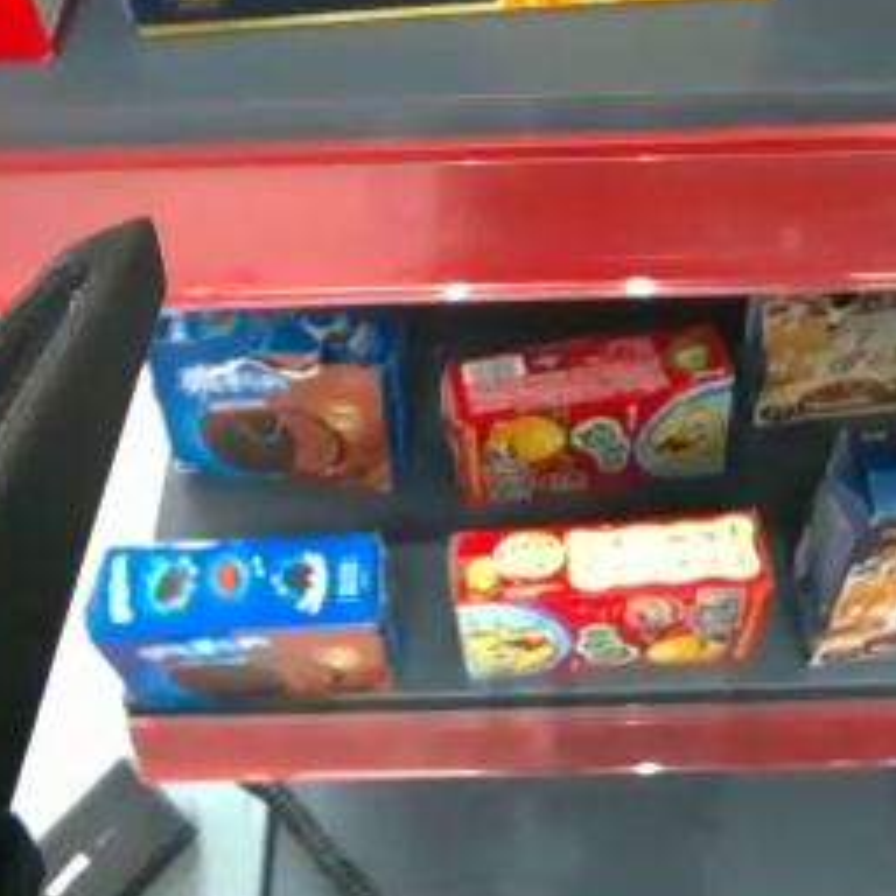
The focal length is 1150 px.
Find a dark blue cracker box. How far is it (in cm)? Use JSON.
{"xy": [229, 621], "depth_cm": 50.2}
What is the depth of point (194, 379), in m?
0.591
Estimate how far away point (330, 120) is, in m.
0.259
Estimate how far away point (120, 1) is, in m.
0.275
